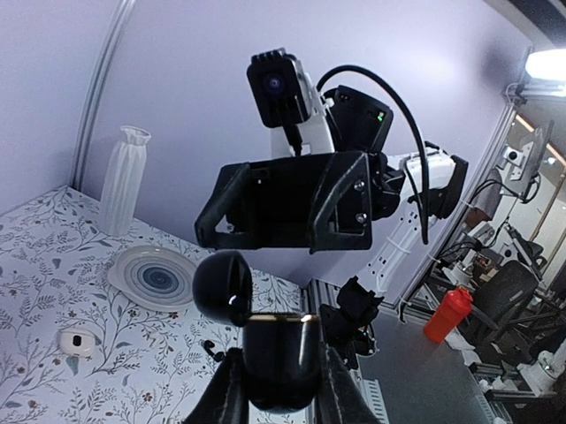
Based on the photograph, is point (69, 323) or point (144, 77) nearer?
point (69, 323)

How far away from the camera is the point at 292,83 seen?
0.19 metres

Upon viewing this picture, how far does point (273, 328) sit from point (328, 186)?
10.1 centimetres

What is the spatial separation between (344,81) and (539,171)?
50.3 centimetres

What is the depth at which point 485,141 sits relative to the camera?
0.67 metres

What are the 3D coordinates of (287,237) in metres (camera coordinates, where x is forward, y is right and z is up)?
(0.223, 0.006, -0.022)

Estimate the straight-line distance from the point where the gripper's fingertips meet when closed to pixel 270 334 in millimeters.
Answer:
29

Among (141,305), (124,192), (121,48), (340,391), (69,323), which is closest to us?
(340,391)

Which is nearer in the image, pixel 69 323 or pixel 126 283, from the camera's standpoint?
pixel 69 323

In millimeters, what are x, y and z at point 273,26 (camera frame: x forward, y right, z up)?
(607, -15, 414)

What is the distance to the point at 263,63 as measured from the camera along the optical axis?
7.21 inches

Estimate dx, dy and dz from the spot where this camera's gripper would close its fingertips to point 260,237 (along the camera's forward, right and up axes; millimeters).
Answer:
(133, -15, 30)

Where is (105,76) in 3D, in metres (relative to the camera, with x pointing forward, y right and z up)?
(0.644, -0.453, 0.342)

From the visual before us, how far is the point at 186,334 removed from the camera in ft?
1.54

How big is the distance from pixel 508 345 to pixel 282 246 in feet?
12.09

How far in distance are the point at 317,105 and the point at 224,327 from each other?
1.471ft

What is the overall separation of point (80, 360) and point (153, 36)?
0.70 m

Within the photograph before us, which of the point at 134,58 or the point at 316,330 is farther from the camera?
the point at 134,58

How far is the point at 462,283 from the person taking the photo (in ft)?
3.97

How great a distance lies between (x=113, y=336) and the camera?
391 millimetres

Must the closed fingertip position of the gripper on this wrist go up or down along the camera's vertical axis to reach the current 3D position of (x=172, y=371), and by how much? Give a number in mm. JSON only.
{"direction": "down", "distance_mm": 194}

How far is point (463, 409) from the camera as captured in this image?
0.50 meters

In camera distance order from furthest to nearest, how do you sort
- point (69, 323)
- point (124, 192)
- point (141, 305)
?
point (124, 192)
point (141, 305)
point (69, 323)

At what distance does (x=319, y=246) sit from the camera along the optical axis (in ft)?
0.47

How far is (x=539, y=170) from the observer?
1.658ft

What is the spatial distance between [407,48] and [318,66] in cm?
22.4

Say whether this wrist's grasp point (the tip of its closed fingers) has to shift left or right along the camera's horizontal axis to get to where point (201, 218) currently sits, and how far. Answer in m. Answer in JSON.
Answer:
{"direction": "left", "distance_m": 0.045}
